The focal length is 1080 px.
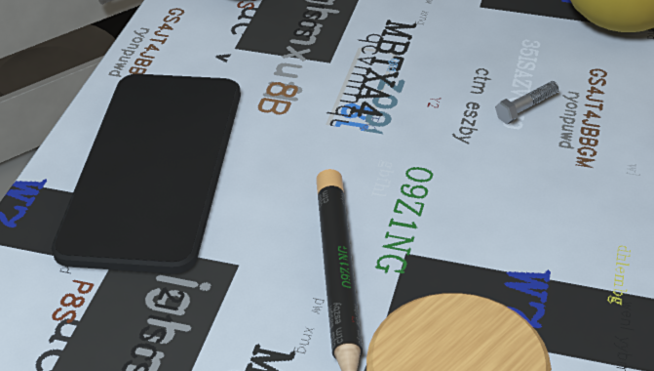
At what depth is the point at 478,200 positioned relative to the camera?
1.871 feet

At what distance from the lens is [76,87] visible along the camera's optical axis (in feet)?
4.950

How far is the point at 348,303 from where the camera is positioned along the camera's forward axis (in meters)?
0.502

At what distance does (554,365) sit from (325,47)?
0.270 metres

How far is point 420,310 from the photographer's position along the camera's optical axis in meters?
0.363

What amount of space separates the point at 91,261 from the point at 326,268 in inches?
4.60

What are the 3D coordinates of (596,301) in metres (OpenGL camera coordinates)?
(0.130, -0.056, -0.518)

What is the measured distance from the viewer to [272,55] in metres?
0.669

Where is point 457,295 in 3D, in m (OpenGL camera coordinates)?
(0.045, -0.037, -0.367)

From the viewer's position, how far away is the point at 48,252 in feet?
1.802

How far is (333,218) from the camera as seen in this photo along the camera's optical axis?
543 millimetres

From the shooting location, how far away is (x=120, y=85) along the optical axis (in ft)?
2.086

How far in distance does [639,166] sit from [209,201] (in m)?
0.235

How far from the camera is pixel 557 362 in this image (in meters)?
0.492

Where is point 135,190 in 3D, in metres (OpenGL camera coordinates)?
(-0.101, -0.003, -0.569)
